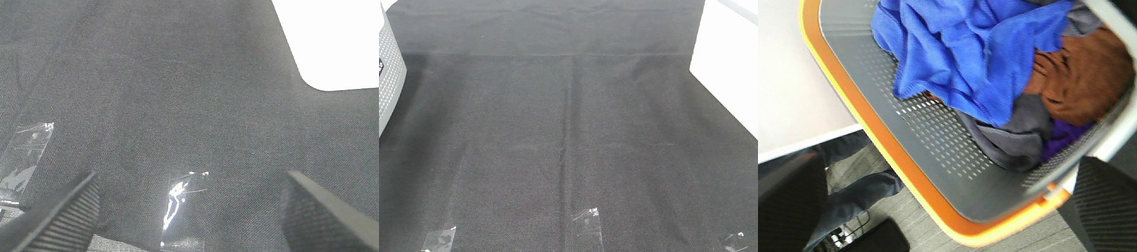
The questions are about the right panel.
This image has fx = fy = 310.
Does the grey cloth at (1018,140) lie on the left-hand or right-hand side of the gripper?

Right.

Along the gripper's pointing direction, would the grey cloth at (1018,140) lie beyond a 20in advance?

Nope.

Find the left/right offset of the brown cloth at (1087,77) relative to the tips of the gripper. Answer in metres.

Right: 0.159m.

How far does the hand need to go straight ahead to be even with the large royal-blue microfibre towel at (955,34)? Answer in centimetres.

31.4cm.

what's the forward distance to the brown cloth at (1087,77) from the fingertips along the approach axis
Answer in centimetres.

24.4cm.

